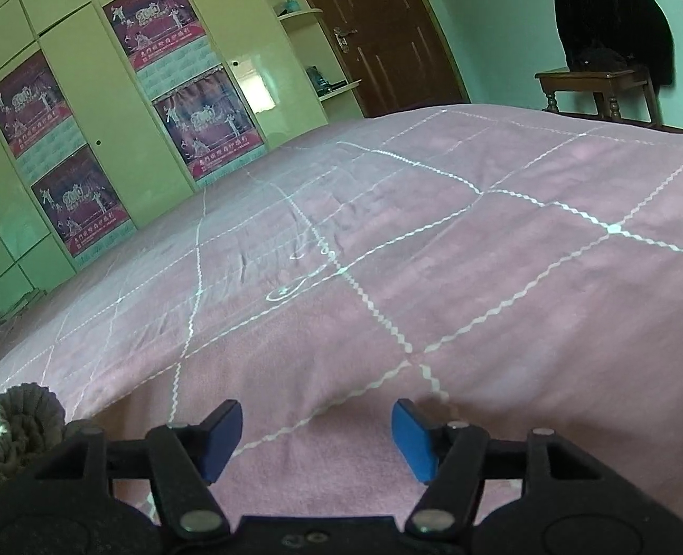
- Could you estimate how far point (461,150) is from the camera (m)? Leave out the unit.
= 0.47
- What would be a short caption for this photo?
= Gripper over a bed in a green room
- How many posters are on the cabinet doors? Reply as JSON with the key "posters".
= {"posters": 4}
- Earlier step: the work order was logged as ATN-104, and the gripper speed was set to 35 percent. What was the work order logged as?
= ATN-104
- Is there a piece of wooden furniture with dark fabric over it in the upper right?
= Yes, a wooden seat with dark fabric is in the upper right.
